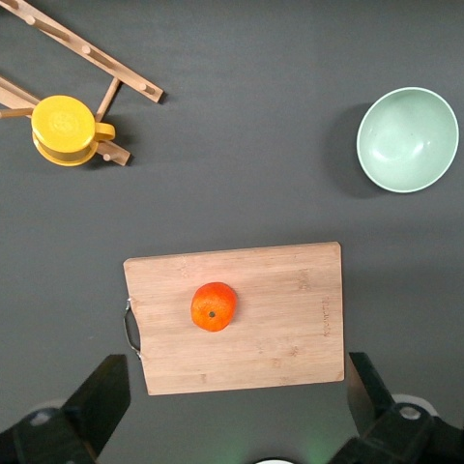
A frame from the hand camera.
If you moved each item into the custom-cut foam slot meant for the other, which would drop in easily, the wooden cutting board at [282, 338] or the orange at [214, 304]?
The orange
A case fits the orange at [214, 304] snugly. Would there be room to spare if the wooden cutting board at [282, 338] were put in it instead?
No
